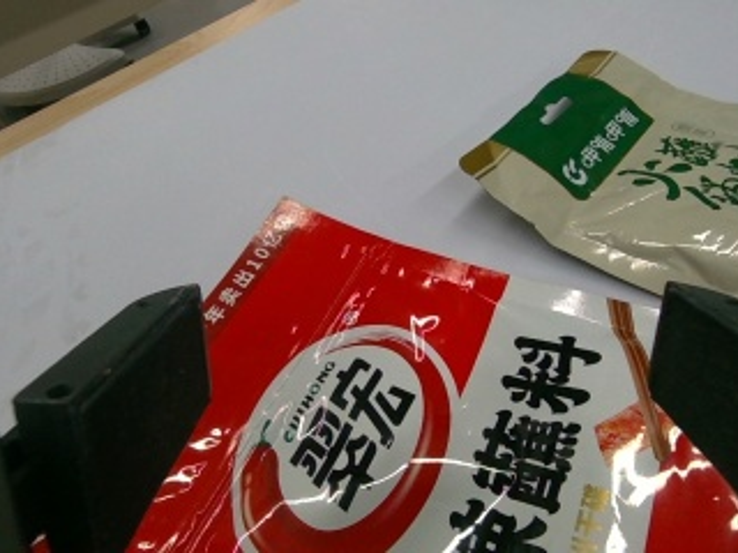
Input: Quick one: depth of the green label at (568, 137)? Answer in a sentence.
Output: Measured from the camera, the green label at (568, 137) is 21.9 cm away.
Input: Quick one: depth of pixel (443, 31)? Answer in a sentence.
Output: Measured from the camera, pixel (443, 31) is 32.2 cm away.
Input: Quick one: depth of the red seasoning packet at (439, 438)? Answer in a sentence.
Output: Measured from the camera, the red seasoning packet at (439, 438) is 15.3 cm away.
Input: Quick one: depth of pixel (70, 81)? Answer in a sentence.
Output: Measured from the camera, pixel (70, 81) is 153.6 cm away.
Input: Quick one: depth of pixel (513, 302)? Answer in a sentence.
Output: Measured from the camera, pixel (513, 302) is 17.8 cm away.
Input: Quick one: depth of pixel (347, 215)? Answer in a sentence.
Output: Measured from the camera, pixel (347, 215) is 23.1 cm away.
Input: Work out whether pixel (623, 323) or pixel (596, 514) is the more distant one. Answer in a sentence.
Output: Looking at pixel (623, 323) and pixel (596, 514), the one further back is pixel (623, 323).
Input: Camera distance of pixel (273, 503)? Answer in a sentence.
Output: From the lens, pixel (273, 503) is about 14.9 cm away.
